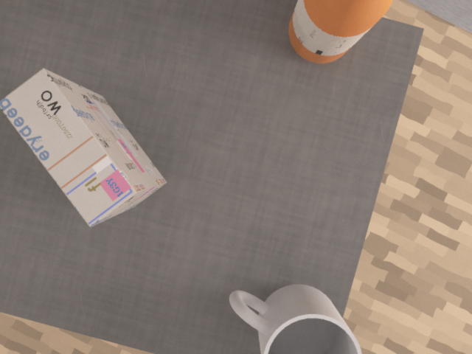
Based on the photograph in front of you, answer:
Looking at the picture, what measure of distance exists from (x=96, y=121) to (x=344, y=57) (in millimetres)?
242

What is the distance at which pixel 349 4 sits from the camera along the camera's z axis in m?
0.371

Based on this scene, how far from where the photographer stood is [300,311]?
448 millimetres

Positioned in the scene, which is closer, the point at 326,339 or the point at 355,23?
the point at 355,23

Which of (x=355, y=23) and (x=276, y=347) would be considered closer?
(x=355, y=23)

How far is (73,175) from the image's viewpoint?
37.2cm

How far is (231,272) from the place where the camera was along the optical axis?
0.541 metres

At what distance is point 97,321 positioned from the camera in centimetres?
54.3

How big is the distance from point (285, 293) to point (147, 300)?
0.129 metres

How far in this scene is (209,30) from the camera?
1.755 ft

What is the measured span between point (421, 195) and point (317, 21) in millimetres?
214

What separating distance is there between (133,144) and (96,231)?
9.5 cm

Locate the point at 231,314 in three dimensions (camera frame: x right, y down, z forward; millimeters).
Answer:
(-4, 128, 543)

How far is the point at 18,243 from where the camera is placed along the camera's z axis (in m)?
0.541

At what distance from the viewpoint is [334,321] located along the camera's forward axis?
43.7 cm

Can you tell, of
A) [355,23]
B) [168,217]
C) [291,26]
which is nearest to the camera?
[355,23]

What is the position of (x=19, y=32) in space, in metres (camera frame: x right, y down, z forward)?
(-0.198, -0.133, 0.535)

